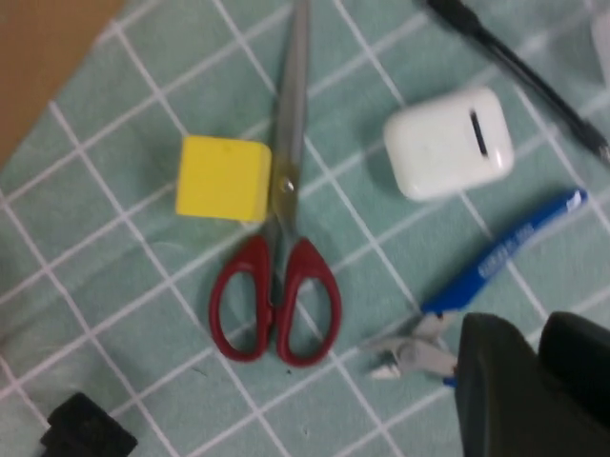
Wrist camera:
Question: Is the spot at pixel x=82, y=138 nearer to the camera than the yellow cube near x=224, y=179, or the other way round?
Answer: the yellow cube near x=224, y=179

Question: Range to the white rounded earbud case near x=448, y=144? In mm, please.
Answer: 254 millimeters

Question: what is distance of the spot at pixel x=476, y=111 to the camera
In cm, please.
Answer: 25.2 centimeters

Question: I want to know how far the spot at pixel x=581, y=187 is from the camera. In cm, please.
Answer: 27.6 centimeters

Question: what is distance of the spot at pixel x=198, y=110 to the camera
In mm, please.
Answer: 285 millimeters

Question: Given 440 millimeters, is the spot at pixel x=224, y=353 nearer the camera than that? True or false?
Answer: true

